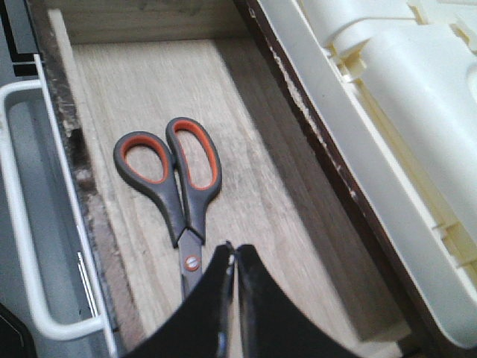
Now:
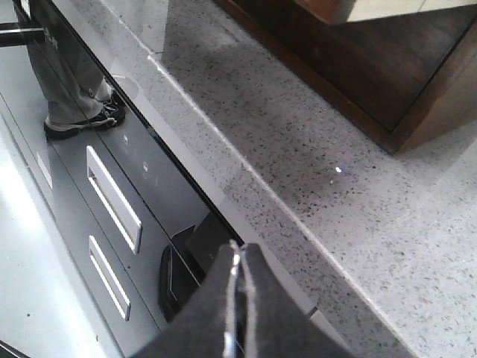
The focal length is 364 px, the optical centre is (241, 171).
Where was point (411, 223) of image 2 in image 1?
out of view
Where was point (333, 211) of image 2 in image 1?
out of view
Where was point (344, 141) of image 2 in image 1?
out of view
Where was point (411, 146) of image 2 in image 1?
out of view
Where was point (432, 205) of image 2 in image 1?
out of view
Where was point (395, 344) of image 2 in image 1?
out of view
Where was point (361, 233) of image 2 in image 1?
out of view
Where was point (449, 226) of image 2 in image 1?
out of view
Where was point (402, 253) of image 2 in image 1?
out of view
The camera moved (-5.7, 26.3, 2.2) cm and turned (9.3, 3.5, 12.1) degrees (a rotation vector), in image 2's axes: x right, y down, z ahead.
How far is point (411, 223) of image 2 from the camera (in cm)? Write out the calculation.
Same point in image 1: out of view, so can't triangulate
Depth ≈ 24.0 cm
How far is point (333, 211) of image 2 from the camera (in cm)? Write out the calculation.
Same point in image 1: out of view, so can't triangulate
Depth ≈ 22.9 cm
